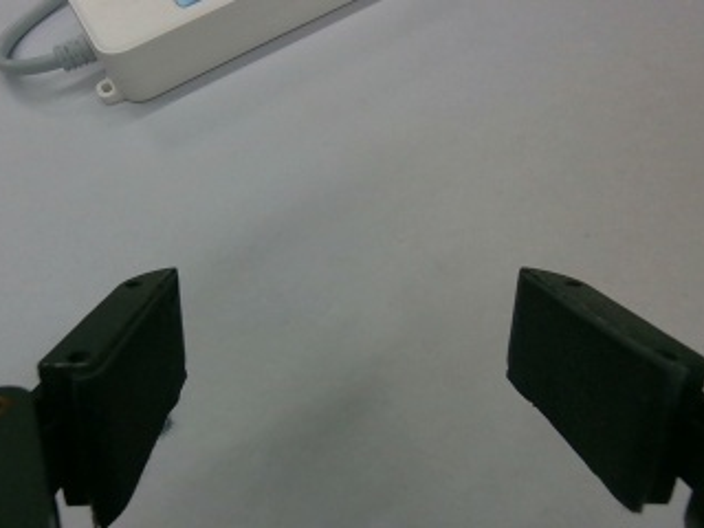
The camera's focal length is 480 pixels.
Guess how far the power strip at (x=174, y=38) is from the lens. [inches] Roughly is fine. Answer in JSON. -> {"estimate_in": 8}
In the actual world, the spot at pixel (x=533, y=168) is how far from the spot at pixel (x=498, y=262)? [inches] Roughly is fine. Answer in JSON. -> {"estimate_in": 2}
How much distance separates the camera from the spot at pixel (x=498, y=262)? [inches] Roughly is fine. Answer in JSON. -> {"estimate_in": 7}
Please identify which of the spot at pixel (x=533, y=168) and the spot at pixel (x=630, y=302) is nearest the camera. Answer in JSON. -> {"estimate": "spot at pixel (x=630, y=302)"}
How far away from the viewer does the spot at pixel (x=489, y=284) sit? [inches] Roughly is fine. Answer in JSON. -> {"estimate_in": 7}
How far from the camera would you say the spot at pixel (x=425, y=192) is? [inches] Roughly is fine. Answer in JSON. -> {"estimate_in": 7}
